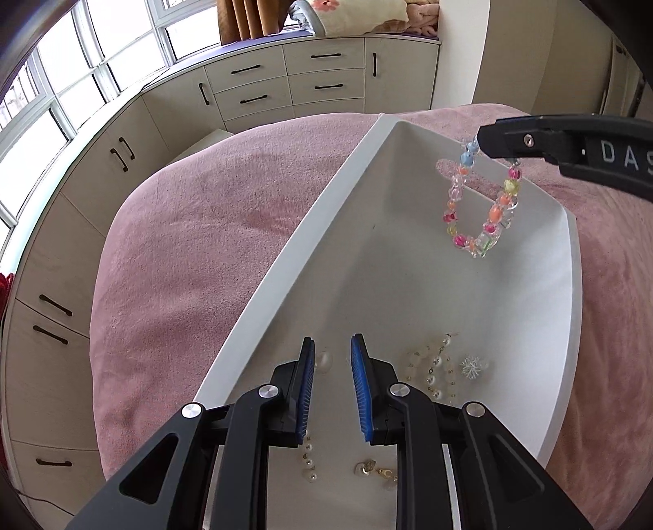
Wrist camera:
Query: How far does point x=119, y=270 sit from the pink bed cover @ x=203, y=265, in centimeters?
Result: It's about 13.6cm.
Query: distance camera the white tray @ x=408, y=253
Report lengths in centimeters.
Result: Approximately 22.0cm.
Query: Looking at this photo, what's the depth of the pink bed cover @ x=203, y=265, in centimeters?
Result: 21.3cm, roughly.
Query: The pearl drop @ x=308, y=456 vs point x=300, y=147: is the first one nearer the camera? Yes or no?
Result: yes
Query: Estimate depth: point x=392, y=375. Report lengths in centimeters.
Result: Point x=392, y=375 sits about 8.9cm away.
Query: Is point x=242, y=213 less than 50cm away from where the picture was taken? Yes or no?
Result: yes
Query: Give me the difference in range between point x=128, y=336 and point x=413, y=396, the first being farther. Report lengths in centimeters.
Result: About 12.3cm further away.
